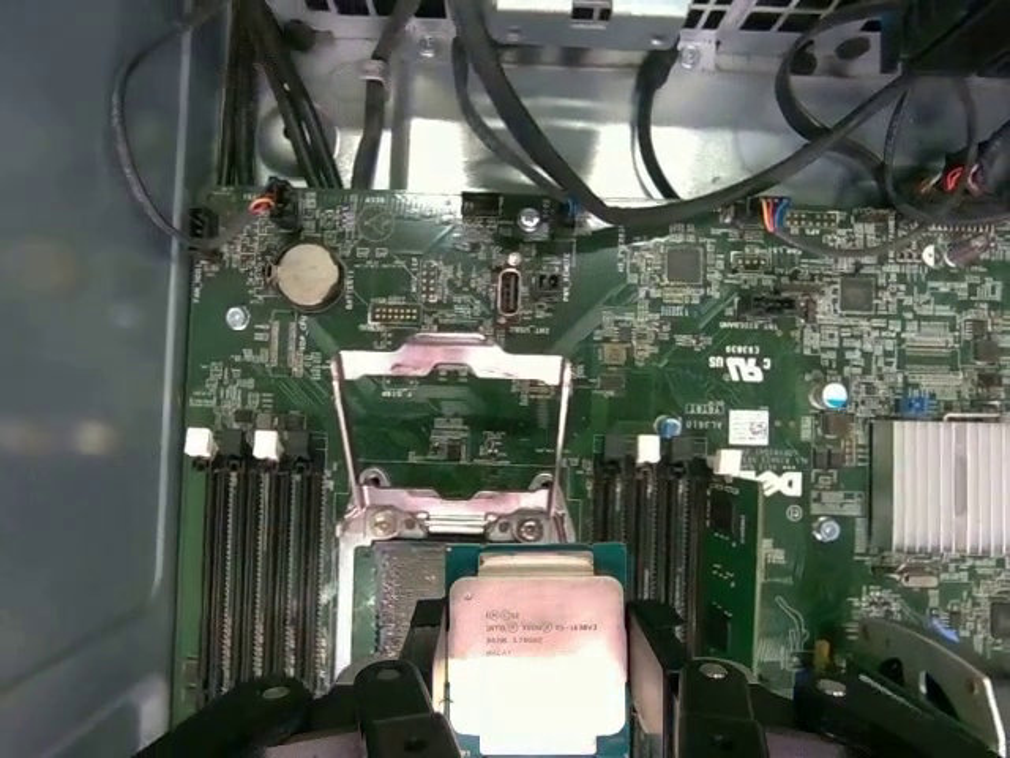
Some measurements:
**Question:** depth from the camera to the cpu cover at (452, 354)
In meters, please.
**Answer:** 0.202 m.

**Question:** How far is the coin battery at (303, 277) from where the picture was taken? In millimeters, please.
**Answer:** 200 mm.

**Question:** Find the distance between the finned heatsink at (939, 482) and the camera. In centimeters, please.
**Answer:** 19.7 cm.

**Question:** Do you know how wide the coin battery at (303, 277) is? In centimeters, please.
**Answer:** 2.3 cm.

